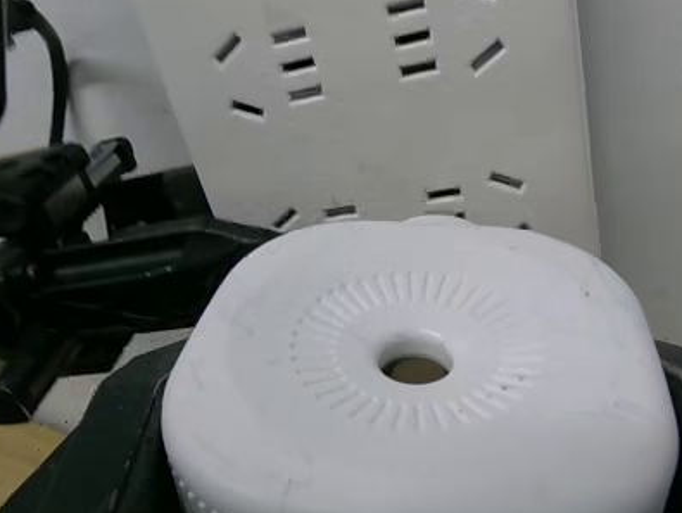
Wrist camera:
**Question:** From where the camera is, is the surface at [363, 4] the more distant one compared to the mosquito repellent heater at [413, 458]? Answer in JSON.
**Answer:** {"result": true}

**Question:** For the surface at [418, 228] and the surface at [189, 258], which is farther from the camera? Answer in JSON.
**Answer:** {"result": "surface at [189, 258]"}

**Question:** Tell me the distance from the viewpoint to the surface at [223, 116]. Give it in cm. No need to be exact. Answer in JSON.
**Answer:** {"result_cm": 16}

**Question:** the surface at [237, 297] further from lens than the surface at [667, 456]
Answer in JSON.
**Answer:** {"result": true}

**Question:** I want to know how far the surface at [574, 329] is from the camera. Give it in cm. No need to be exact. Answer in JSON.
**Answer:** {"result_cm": 8}

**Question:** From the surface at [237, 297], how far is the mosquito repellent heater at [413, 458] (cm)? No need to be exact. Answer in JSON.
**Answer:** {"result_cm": 3}

